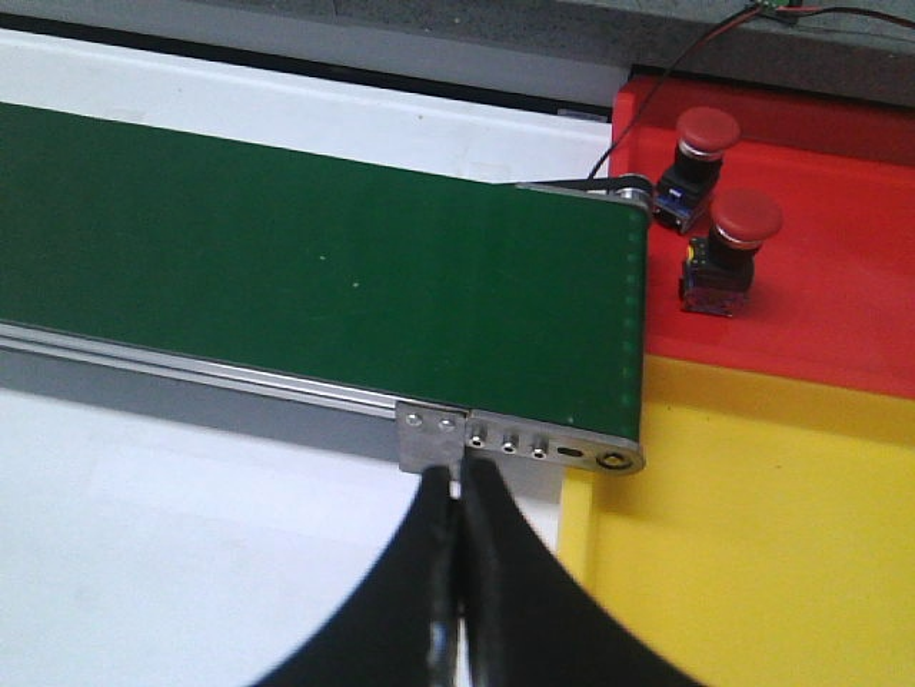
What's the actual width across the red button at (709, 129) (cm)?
I'd say 3.8cm.
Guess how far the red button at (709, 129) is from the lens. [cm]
Its depth is about 42.9cm.
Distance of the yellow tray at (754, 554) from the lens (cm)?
Around 35.3cm.
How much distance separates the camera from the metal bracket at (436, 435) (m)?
0.334m from the camera.
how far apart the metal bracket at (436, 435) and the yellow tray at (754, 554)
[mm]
Around 170mm, point to point.
